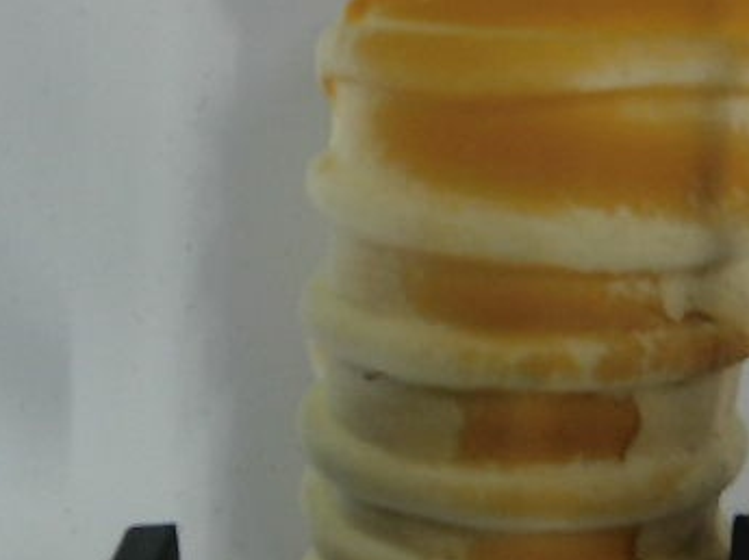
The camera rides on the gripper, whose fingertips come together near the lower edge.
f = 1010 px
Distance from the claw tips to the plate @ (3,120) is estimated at 99mm.
